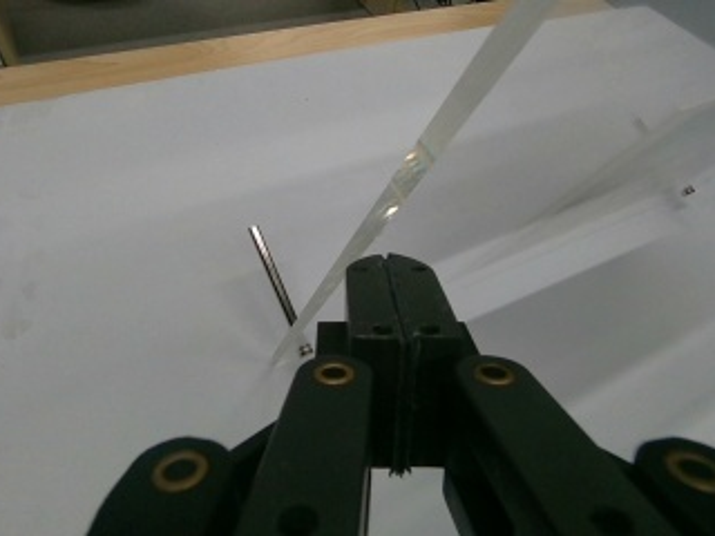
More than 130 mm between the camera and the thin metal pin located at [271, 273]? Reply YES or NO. YES
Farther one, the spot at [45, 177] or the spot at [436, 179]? The spot at [436, 179] is further.
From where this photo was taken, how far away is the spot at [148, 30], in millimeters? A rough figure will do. The depth is 1443 mm.
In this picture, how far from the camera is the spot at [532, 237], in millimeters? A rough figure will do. Roughly 321 mm.
